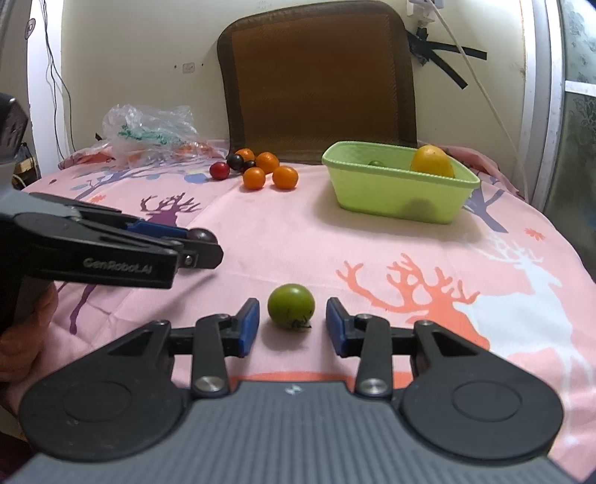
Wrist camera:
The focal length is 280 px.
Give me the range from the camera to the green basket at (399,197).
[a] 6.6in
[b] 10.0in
[b] 10.0in

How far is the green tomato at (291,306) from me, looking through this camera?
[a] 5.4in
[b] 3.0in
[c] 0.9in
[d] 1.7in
[a] 5.4in

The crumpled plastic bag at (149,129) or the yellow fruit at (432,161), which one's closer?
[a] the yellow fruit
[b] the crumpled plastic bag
[a] the yellow fruit

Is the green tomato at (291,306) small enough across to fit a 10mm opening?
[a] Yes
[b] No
[b] No

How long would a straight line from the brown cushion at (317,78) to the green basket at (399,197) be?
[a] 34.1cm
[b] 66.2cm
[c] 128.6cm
[a] 34.1cm

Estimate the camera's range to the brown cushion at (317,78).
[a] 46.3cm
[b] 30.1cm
[a] 46.3cm

